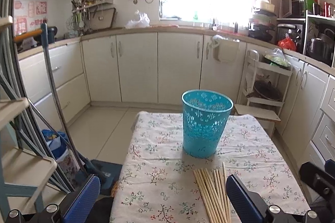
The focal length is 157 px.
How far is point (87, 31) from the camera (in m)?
1.424
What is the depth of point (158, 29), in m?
1.088
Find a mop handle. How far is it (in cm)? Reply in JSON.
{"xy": [53, 88], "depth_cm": 42.9}
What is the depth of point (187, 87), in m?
1.358
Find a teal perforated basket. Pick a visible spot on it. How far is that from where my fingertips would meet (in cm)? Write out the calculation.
Where the fingertips would meet: pixel (161, 172), depth ~ 13.1 cm
Teal perforated basket: pixel (206, 130), depth ~ 37.4 cm
Ahead = object depth - fingertip depth = 37.4 - 13.1 = 24.3 cm
Right of the fingertips ~ 11.0 cm
Down from the fingertips ~ -3.7 cm
Distance = sqrt(ahead**2 + right**2 + down**2) = sqrt(24.3**2 + 11.0**2 + (-3.7)**2) = 26.9 cm
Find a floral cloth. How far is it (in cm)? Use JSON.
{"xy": [163, 195], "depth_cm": 33.8}
